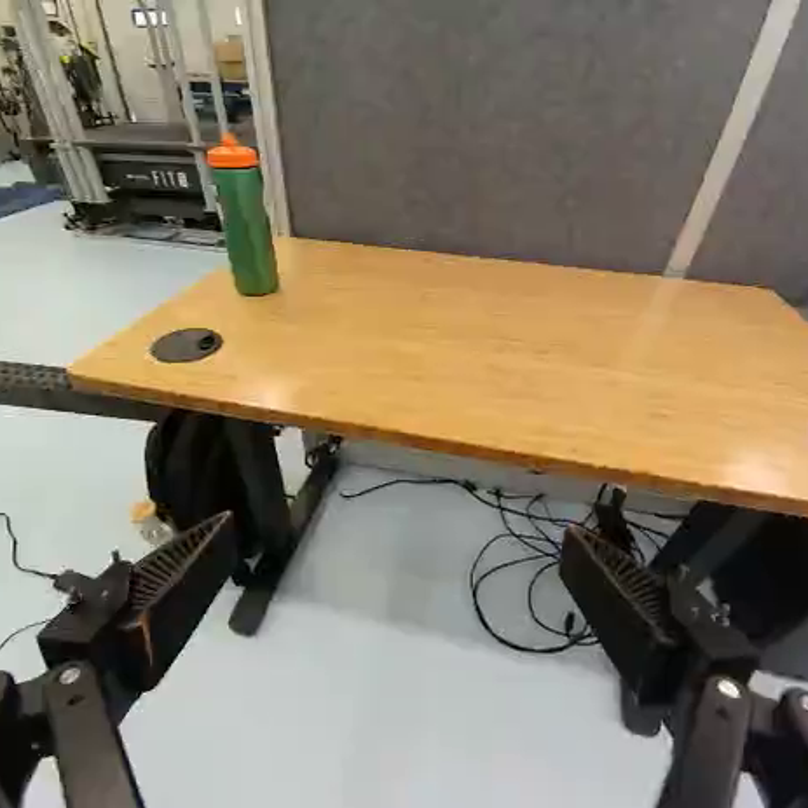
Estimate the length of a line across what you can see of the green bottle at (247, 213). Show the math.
True span ~ 6.3 cm
Edges: (224, 218), (265, 210)
Apparent span = sqrt((265 - 224)**2 + (218 - 210)**2) = 42 px
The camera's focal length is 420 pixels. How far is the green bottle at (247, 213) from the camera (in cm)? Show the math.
Distance from the camera = focal length * true span / apparent span = 420 * 6.3 / 42 = 63.0 cm
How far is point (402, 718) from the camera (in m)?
0.860
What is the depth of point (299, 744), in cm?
82.4
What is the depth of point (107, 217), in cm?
296.8
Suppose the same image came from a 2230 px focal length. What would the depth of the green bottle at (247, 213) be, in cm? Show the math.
Distance from the camera = focal length * true span / apparent span = 2230 * 6.3 / 42 = 334.5 cm
